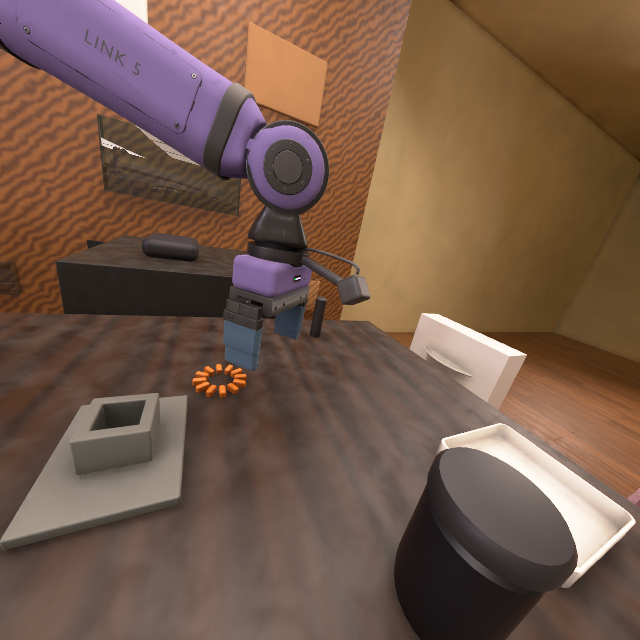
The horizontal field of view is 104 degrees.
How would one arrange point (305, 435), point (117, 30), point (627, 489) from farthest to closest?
1. point (627, 489)
2. point (305, 435)
3. point (117, 30)

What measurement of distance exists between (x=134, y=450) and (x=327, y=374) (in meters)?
0.276

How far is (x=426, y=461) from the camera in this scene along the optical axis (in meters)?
0.292

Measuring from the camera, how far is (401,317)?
9.596ft

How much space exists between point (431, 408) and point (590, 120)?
4622mm

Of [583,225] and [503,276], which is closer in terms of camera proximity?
[503,276]

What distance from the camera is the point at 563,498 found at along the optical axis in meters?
0.275

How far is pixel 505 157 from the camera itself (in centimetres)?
263.3

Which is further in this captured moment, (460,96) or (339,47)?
(460,96)

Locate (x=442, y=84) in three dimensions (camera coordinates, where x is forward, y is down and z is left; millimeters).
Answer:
(2080, -1957, -1018)

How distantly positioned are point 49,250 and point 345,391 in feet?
5.364

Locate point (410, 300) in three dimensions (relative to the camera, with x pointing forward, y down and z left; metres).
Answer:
(2.878, -0.224, -1.040)

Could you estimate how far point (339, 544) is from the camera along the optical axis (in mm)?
198

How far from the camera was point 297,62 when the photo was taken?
129.6 centimetres

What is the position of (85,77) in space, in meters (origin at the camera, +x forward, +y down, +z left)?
(0.198, -0.192, 0.186)

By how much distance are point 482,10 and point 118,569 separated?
3328mm

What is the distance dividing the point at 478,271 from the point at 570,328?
2825mm

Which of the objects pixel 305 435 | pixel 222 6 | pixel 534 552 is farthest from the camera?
pixel 222 6

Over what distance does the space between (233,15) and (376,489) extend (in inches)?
73.46

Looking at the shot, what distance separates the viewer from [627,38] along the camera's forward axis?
74.27 inches

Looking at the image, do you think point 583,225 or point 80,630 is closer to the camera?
point 80,630

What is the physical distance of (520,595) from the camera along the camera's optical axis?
4.78 inches

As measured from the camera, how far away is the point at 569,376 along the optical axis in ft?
8.774
